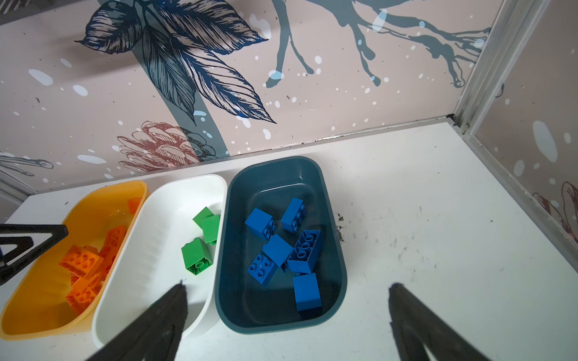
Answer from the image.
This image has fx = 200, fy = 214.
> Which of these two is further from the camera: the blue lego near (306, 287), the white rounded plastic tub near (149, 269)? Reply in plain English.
In terms of distance to the camera, between the blue lego near (306, 287) and the white rounded plastic tub near (149, 269) the larger belongs to the white rounded plastic tub.
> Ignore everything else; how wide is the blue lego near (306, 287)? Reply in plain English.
The blue lego near (306, 287) is roughly 32 mm across.
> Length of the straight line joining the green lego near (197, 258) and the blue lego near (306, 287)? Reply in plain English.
The estimated distance from the blue lego near (306, 287) to the green lego near (197, 258) is 174 mm.
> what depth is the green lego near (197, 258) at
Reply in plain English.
The green lego near (197, 258) lies at roughly 318 mm from the camera.
